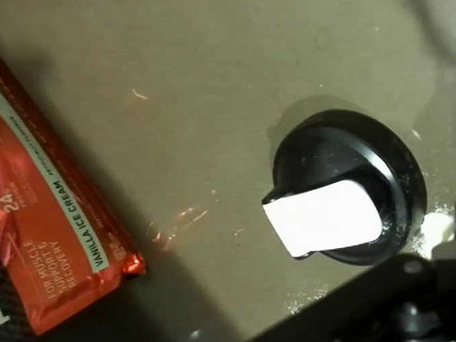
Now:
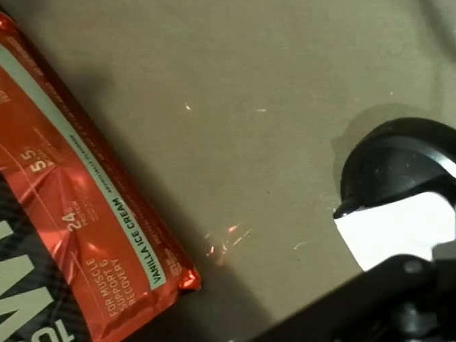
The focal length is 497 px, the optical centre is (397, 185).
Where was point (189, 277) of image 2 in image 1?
[133, 261]
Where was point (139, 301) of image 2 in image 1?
[80, 283]
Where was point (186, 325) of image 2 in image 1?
[130, 309]
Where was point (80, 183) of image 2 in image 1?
[19, 164]
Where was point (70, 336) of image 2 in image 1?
[5, 317]
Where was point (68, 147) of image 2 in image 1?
[7, 128]
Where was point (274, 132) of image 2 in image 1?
[213, 120]
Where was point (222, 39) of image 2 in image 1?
[162, 27]
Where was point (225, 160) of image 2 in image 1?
[167, 146]
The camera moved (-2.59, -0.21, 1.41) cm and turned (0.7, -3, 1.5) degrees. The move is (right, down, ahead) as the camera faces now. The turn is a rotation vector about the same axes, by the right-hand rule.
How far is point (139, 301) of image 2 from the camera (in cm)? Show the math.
Same point in image 1: (80, 283)
Lens distortion: small
Corrected for the turn = (80, 283) rotated by (-0.7, 3, -1.5) degrees = (117, 294)
Shift in x = 117 - 139 = -22 px
Pixels from centre = 117 - 397 = -280 px
Depth = (focal length · move right - pixels from centre · move ahead) / shift = (497 · (-2.59) - (-280) · 1.41) / (-22) = (-1287.23 - (-394.8)) / (-22) = -892.43 / (-22) = 40.6 cm
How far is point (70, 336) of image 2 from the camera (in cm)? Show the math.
Same point in image 1: (5, 317)
Lens distortion: small
Corrected for the turn = (5, 317) rotated by (-0.7, 3, -1.5) degrees = (48, 328)
Shift in x = 48 - 70 = -22 px
Pixels from centre = 48 - 397 = -349 px
Depth = (focal length · move right - pixels from centre · move ahead) / shift = (497 · (-2.59) - (-349) · 1.41) / (-22) = (-1287.23 - (-492.09)) / (-22) = -795.14 / (-22) = 36.1 cm
